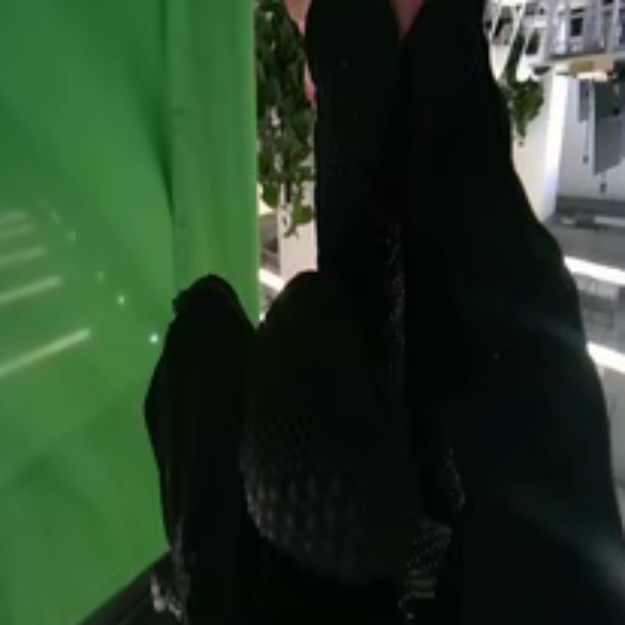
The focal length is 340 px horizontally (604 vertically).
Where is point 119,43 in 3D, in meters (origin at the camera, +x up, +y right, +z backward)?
(0.447, -0.571, -1.017)

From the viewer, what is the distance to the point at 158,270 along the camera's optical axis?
1.164m

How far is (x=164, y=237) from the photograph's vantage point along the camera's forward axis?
3.840ft

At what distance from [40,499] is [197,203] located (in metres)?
0.674

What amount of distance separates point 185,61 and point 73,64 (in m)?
0.324

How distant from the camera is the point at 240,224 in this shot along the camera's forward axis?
1.279 meters

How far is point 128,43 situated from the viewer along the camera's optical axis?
3.396ft

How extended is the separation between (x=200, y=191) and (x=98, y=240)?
0.333m

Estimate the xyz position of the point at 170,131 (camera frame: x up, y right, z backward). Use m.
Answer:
(0.343, -0.478, -1.158)

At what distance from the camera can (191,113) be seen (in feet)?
3.848

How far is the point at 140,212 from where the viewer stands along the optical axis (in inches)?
43.57

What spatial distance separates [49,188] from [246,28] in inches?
26.05

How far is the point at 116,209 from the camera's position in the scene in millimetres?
1049

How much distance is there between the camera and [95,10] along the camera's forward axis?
3.140ft

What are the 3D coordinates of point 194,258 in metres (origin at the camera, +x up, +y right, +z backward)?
(0.109, -0.421, -1.230)

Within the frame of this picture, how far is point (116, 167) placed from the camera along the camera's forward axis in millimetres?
1039
